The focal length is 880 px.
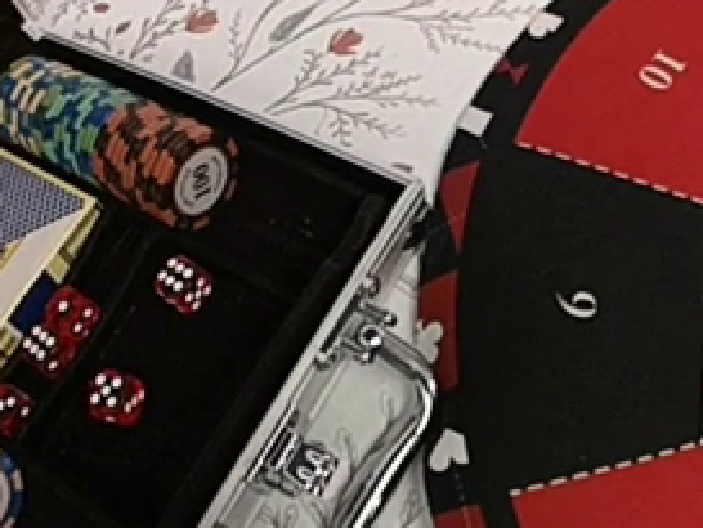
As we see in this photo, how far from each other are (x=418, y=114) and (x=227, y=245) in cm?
9.2

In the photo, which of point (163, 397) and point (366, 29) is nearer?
point (163, 397)

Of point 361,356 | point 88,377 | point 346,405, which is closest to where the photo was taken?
point 361,356

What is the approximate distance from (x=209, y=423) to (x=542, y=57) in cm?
19.4

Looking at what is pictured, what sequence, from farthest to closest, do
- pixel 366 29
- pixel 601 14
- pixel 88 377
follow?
pixel 366 29 → pixel 601 14 → pixel 88 377

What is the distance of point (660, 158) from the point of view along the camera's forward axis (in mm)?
316

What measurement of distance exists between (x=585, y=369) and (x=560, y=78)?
125 mm

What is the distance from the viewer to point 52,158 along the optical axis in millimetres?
344

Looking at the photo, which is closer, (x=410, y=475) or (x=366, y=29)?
(x=410, y=475)

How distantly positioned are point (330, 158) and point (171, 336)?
8.7 cm

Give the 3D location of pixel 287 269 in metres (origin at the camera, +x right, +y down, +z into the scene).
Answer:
(-0.024, 0.002, 0.324)

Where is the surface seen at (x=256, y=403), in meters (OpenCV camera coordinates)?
(-0.030, 0.042, 0.269)

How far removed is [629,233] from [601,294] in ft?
0.090

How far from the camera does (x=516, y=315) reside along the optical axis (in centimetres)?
29.6

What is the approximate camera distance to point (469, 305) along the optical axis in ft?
0.986

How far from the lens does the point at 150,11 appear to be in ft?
1.357

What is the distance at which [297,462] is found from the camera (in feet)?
0.886

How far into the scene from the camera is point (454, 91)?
13.88 inches

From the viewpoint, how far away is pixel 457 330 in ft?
0.976

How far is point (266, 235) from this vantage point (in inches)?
13.11

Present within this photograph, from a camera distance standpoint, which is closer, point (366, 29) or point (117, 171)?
point (117, 171)

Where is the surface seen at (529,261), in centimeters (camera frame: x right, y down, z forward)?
(6.2, -0.1, 30.4)

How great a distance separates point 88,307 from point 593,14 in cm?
23.6
